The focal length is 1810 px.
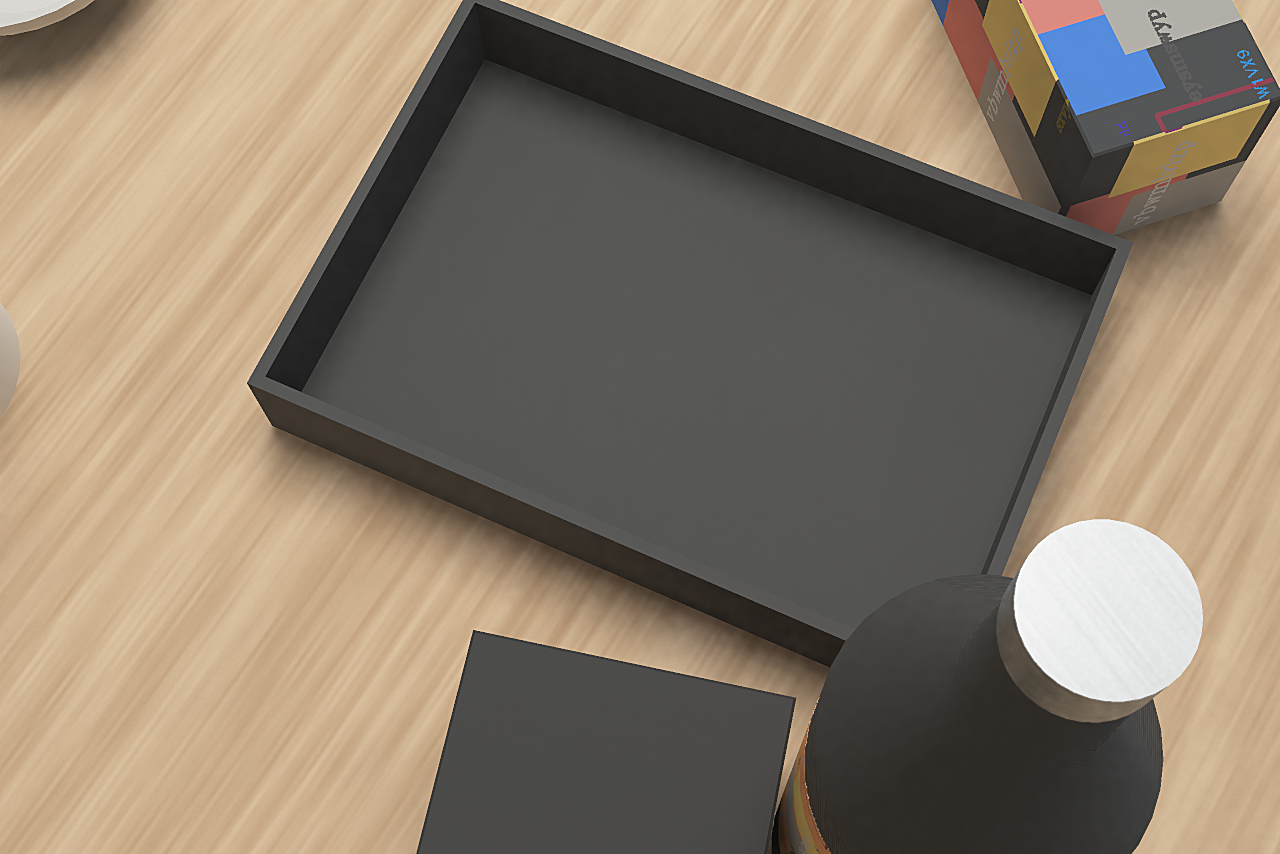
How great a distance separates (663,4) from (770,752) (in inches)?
12.40

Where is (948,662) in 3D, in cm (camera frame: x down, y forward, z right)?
(4.6, 35.3, 6.0)

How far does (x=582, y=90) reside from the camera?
65.9 cm

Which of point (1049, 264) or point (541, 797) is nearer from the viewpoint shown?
point (541, 797)

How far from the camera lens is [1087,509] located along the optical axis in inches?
23.98

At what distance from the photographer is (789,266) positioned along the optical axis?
639mm

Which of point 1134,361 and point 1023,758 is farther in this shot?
point 1134,361

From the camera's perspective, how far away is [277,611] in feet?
1.972

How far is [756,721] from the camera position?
1.609 feet

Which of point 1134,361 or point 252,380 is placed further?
point 1134,361

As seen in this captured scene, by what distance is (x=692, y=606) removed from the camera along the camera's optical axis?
0.598m

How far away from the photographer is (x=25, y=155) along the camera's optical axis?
662 millimetres

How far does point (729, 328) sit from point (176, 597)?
209 millimetres

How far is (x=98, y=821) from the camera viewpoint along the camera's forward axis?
1.896 ft

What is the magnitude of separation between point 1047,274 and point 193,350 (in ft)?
0.988

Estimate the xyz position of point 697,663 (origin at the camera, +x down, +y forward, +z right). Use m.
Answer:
(0.078, 0.593, 0.019)

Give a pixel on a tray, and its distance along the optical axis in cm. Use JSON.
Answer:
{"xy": [689, 332], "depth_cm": 63.1}

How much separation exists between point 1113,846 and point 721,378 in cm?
27.7
